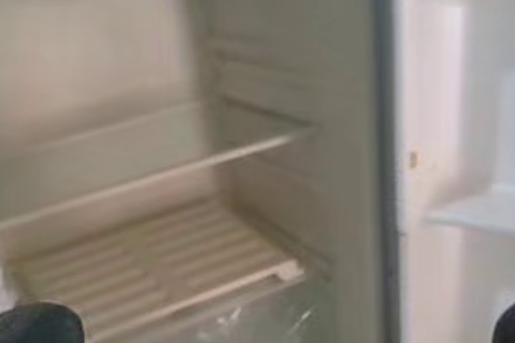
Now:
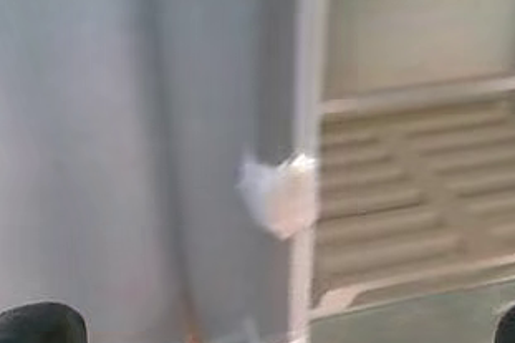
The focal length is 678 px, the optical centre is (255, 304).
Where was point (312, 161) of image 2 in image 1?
out of view
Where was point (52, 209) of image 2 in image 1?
out of view
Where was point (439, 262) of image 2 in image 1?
[152, 310]
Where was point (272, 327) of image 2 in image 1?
out of view
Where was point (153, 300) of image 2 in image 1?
out of view
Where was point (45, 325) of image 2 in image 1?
on the gripper
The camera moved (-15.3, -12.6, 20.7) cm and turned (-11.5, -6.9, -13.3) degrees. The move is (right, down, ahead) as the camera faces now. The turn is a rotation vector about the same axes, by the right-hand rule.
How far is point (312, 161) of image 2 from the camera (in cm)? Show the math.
Match in image 1: out of view, so can't triangulate
Depth by eye ≈ 34.7 cm
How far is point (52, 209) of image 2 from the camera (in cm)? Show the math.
Match in image 1: out of view, so can't triangulate
Depth by eye ≈ 84.0 cm
